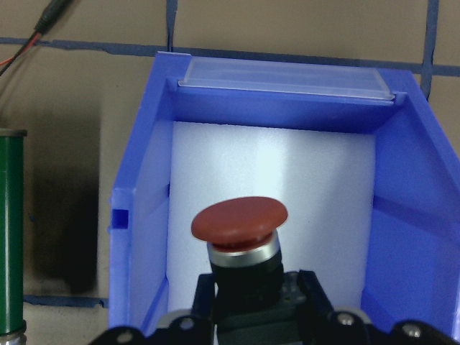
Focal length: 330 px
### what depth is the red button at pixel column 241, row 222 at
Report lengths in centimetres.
13.6

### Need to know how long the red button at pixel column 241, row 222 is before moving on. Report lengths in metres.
0.041

